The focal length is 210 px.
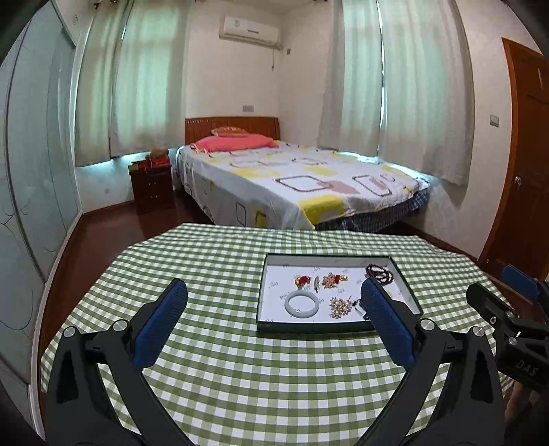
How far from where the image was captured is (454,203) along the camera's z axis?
4.135 feet

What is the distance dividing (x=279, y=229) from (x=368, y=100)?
1.647 metres

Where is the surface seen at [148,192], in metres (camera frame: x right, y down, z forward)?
(-1.290, -0.292, 1.884)

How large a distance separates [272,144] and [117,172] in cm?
184.3

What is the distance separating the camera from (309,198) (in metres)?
0.776

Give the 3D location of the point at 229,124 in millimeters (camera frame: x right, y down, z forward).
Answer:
(-576, -1244, 2459)

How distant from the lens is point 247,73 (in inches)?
92.29

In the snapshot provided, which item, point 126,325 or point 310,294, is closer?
point 126,325

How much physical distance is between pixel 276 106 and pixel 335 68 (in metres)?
1.208

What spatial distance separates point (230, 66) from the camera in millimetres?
2167

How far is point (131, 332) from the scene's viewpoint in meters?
0.061

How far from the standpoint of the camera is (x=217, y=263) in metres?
0.510

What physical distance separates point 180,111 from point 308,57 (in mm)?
1722

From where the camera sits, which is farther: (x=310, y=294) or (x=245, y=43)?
(x=245, y=43)

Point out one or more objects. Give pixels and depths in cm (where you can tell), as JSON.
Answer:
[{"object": "green checked cloth", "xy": [240, 377], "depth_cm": 25.1}, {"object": "dark red bead bracelet", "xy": [379, 271]}, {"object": "wooden door", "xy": [522, 172]}, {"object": "dark green tray", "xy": [309, 327], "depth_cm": 32.2}, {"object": "red knot charm", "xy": [301, 280], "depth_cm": 45.0}, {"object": "bed", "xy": [292, 185], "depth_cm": 90.5}]

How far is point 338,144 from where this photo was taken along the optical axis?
2034mm

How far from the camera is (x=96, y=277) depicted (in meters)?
1.014

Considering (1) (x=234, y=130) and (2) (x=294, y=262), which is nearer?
(2) (x=294, y=262)
